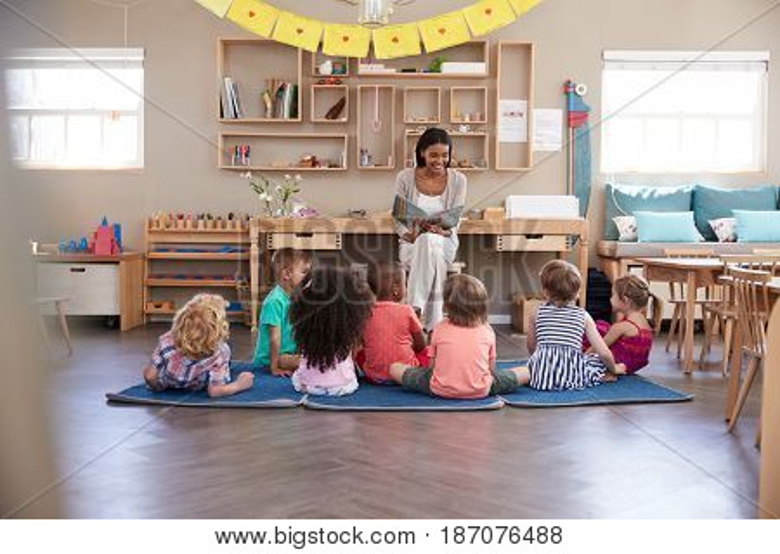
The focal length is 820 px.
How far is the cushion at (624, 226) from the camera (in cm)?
628.9
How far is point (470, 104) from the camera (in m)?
6.301
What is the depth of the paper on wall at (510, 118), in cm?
632.4
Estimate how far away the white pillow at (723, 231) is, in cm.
614.8
